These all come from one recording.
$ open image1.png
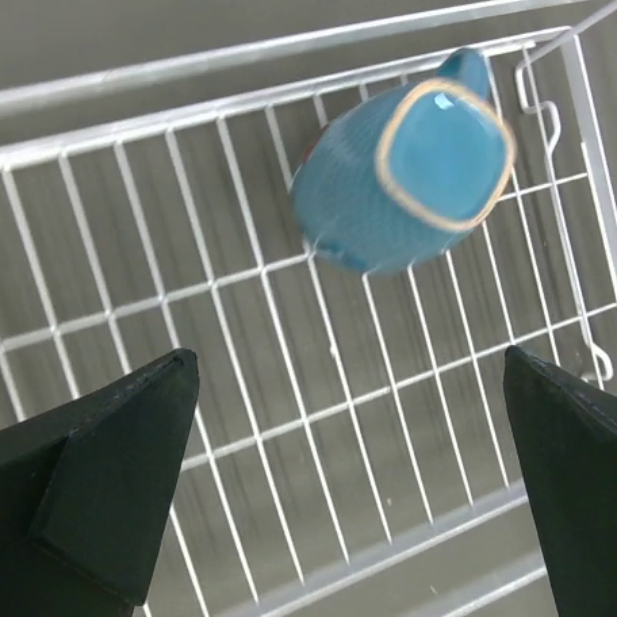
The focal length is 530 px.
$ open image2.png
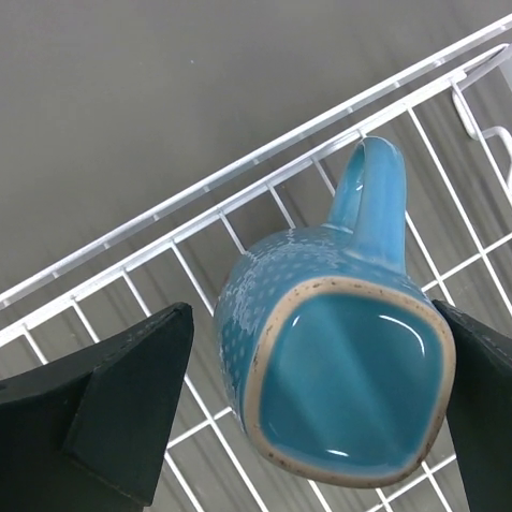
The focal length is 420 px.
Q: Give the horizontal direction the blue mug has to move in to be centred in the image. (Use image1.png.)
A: Left.
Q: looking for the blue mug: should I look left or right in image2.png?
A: Right.
